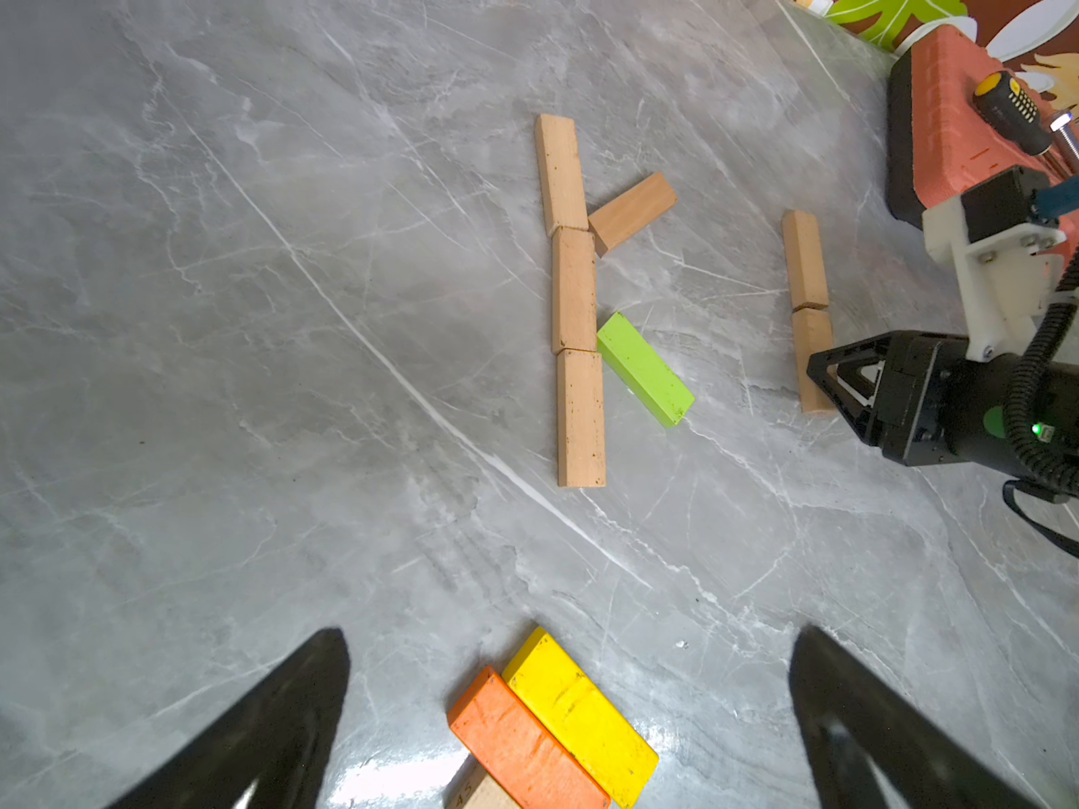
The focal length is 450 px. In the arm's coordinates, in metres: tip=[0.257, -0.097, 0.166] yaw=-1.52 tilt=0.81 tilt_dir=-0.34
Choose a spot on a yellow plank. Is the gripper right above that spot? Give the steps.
Yellow plank: pixel (547, 681)
Spot straight below the gripper: (453, 582)
Gap right in the image ~ 0.047 m
Gap up in the image ~ -0.044 m
Image right, in the arm's axes = (cos(yaw), sin(yaw)) = (cos(-1.52), sin(-1.52)) = (0.051, -0.999)
Image up, in the arm's axes = (-sin(yaw), cos(yaw)) = (0.999, 0.051)
Move = gap right * image right + gap up * image up = 0.047 * (0.051, -0.999) + (-0.044) * (0.999, 0.051) = (-0.042, -0.049) m
New position = tip + move = (0.257, -0.097) + (-0.042, -0.049) = (0.215, -0.146) m
Distance to move = sqrt((-0.042)**2 + (-0.049)**2) = 0.065 m
Lined up (within 0.02 m)? 0.065 >= 0.02, so no
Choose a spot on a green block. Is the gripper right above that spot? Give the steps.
Green block: pixel (632, 358)
Spot straight below the gripper: (453, 582)
Gap right in the image ~ 0.101 m
Gap up in the image ~ 0.122 m
Image right, in the arm's axes = (cos(yaw), sin(yaw)) = (cos(-1.52), sin(-1.52)) = (0.051, -0.999)
Image up, in the arm's axes = (-sin(yaw), cos(yaw)) = (0.999, 0.051)
Move = gap right * image right + gap up * image up = 0.101 * (0.051, -0.999) + 0.122 * (0.999, 0.051) = (0.127, -0.095) m
New position = tip + move = (0.257, -0.097) + (0.127, -0.095) = (0.384, -0.192) m
Distance to move = sqrt(0.127**2 + (-0.095)**2) = 0.159 m
Lined up (within 0.02 m)? 0.159 >= 0.02, so no
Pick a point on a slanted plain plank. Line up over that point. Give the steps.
Slanted plain plank: pixel (624, 217)
Spot straight below the gripper: (453, 582)
Gap right in the image ~ 0.097 m
Gap up in the image ~ 0.214 m
Image right, in the arm's axes = (cos(yaw), sin(yaw)) = (cos(-1.52), sin(-1.52)) = (0.051, -0.999)
Image up, in the arm's axes = (-sin(yaw), cos(yaw)) = (0.999, 0.051)
Move = gap right * image right + gap up * image up = 0.097 * (0.051, -0.999) + 0.214 * (0.999, 0.051) = (0.219, -0.086) m
New position = tip + move = (0.257, -0.097) + (0.219, -0.086) = (0.476, -0.183) m
Distance to move = sqrt(0.219**2 + (-0.086)**2) = 0.235 m
Lined up to begin with (within 0.02 m)? 0.235 >= 0.02, so no
